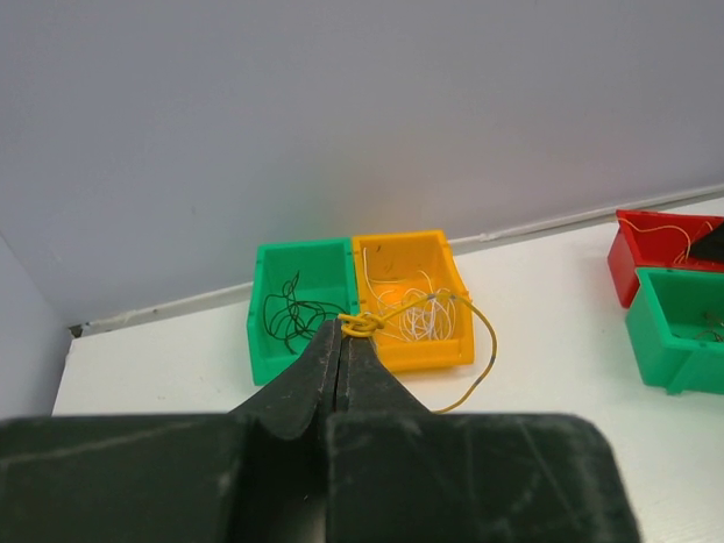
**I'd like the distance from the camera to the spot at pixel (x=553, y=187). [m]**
0.70 m

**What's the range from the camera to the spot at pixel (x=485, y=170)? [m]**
0.65 m

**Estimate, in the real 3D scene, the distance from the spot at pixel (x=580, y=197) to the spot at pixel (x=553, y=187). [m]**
0.06 m

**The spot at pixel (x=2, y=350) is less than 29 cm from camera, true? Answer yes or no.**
no

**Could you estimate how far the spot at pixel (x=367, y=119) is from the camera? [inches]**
22 in

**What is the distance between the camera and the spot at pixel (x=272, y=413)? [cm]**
8 cm

